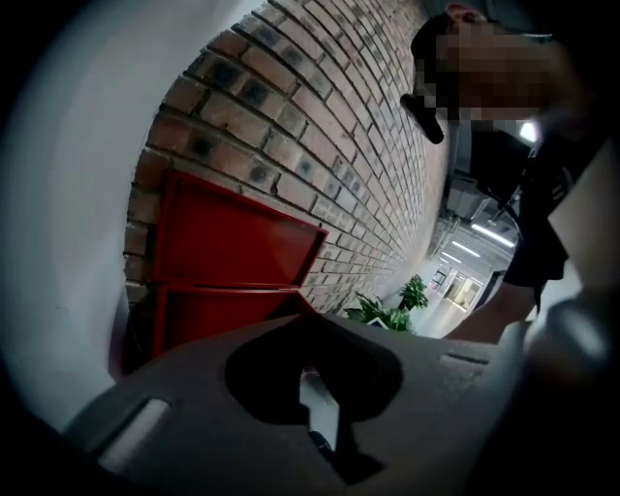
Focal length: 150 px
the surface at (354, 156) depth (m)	0.384
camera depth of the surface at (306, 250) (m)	0.404
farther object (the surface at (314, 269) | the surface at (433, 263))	surface at (433, 263)
